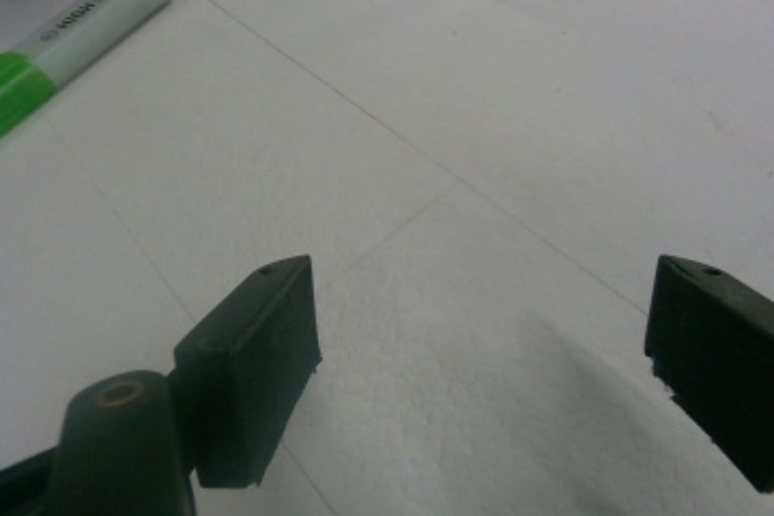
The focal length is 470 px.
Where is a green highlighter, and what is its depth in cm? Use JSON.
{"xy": [26, 72], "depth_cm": 18.7}
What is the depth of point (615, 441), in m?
0.117
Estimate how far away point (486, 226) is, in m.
0.153
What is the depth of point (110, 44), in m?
0.214
